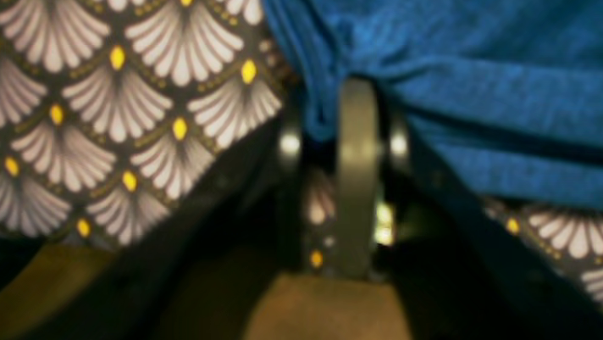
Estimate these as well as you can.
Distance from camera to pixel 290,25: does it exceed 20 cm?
No.
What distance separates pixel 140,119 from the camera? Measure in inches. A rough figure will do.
6 in.
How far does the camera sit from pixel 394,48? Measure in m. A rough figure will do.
0.11 m.
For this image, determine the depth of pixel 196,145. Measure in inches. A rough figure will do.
6 in.
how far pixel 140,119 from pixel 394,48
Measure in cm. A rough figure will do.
8 cm.
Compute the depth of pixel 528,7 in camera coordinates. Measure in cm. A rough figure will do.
11 cm.
